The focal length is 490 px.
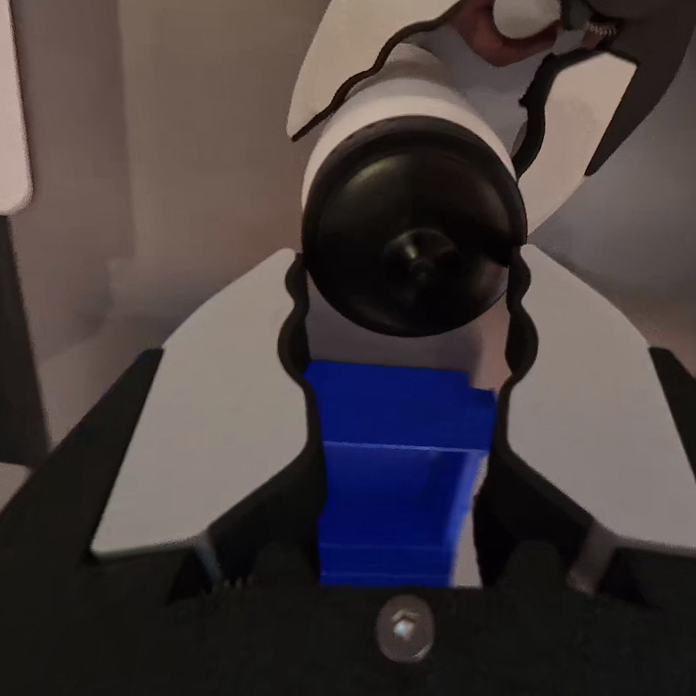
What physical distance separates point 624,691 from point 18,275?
1.502 feet

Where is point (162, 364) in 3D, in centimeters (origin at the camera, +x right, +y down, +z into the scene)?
(-3.2, 0.2, 9.3)

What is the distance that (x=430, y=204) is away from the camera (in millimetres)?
123

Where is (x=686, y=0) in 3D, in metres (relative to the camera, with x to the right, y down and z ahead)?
(0.110, -0.114, 0.131)

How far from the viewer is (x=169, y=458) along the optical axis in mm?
77

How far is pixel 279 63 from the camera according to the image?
0.956ft

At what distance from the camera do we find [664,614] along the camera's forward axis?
0.053m

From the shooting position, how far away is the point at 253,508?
0.070 meters

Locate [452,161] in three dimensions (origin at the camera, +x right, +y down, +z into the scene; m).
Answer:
(0.028, -0.050, 0.119)

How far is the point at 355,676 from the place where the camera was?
0.050 m

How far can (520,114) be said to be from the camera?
0.295 metres

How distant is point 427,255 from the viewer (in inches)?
5.05

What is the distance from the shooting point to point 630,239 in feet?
1.124
